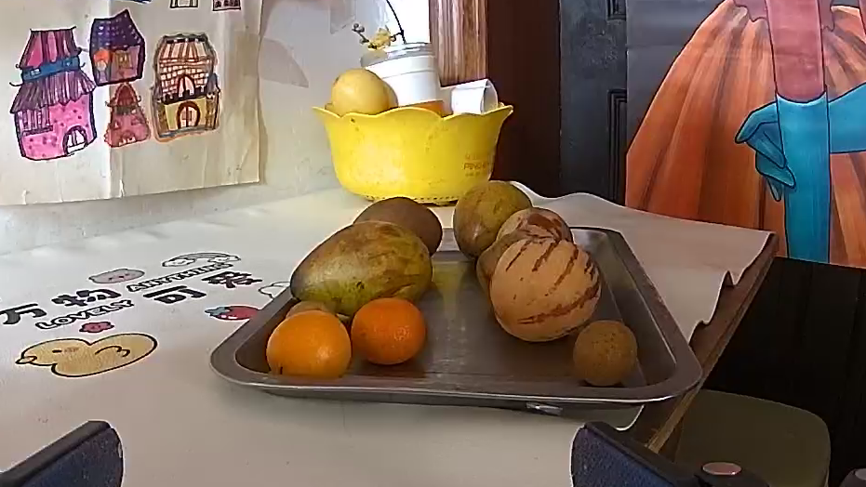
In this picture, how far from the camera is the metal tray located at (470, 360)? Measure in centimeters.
approx. 31.5 cm
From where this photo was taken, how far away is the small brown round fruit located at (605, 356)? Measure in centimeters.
approx. 26.5 cm
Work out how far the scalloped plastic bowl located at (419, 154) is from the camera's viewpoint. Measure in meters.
approx. 0.663 m
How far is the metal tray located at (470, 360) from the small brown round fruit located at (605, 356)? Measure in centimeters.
approx. 6.9 cm
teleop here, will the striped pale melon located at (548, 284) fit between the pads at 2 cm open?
no
